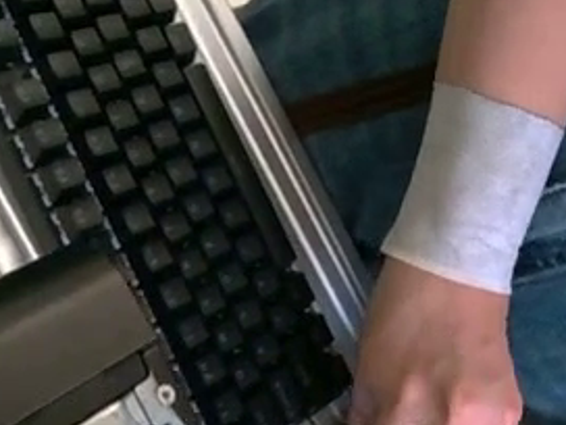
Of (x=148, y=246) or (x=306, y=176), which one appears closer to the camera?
(x=148, y=246)

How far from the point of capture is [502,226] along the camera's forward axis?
383 millimetres

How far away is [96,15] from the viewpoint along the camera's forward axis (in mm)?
402

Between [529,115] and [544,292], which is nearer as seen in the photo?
[529,115]

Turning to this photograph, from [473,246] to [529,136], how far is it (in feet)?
0.177

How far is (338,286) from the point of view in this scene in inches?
19.30

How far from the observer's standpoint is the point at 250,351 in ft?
1.278

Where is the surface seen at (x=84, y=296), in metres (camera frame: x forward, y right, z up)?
(0.186, -0.046, -0.019)

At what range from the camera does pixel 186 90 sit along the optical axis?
1.387 feet

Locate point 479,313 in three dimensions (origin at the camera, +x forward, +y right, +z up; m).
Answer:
(0.383, 0.090, -0.047)

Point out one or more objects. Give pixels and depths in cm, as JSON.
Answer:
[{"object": "black keyboard", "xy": [113, 115], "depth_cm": 38.3}]

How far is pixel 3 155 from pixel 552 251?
27.9cm

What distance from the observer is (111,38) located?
0.398m

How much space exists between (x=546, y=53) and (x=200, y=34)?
0.197m

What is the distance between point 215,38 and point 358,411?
230mm

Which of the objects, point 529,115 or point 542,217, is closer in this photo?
point 529,115

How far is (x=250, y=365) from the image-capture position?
0.383 m

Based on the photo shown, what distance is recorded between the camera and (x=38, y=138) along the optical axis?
13.84 inches
